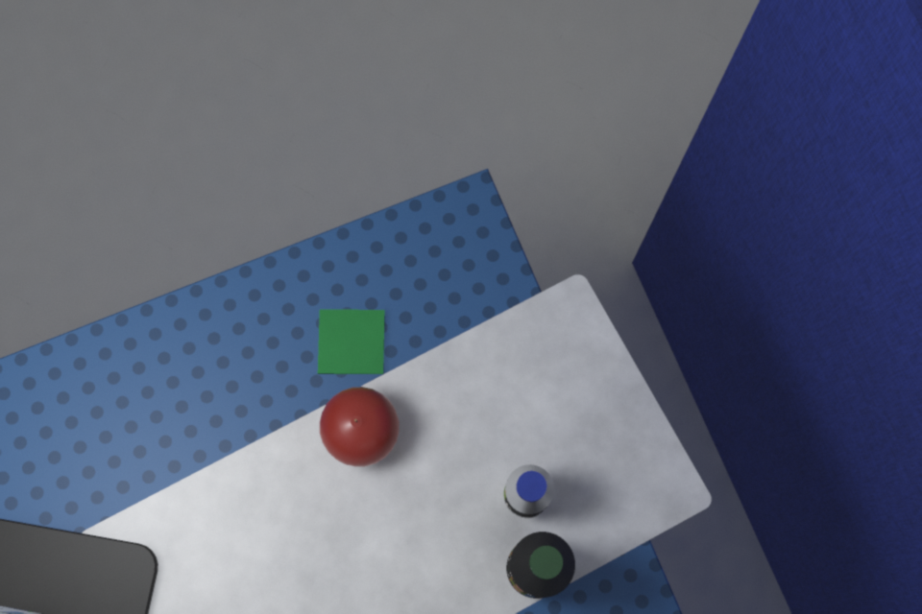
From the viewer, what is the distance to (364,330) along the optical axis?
142.9cm

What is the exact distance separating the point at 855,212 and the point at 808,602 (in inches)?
38.15

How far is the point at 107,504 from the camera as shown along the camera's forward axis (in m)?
1.390

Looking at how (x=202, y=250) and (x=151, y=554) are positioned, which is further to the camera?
(x=202, y=250)

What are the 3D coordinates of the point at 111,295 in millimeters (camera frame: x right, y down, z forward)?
(-631, -22, 2350)

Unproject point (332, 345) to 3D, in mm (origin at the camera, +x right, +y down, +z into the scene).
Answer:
(-141, 43, 1425)

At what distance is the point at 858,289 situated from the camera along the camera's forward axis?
54.61 inches

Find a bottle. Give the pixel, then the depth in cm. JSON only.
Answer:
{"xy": [541, 565], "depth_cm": 119.6}

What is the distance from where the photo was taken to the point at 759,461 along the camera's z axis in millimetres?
2044

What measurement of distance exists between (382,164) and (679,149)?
55.1 centimetres

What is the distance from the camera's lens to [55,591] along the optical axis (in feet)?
4.459

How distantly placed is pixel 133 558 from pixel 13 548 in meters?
0.128

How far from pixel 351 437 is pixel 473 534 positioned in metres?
0.174

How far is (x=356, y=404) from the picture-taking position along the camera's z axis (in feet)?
4.390

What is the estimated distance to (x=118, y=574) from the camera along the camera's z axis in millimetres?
1363

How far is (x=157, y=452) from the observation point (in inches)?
55.23

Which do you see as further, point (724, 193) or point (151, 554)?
point (724, 193)

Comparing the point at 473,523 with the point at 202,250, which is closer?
the point at 473,523
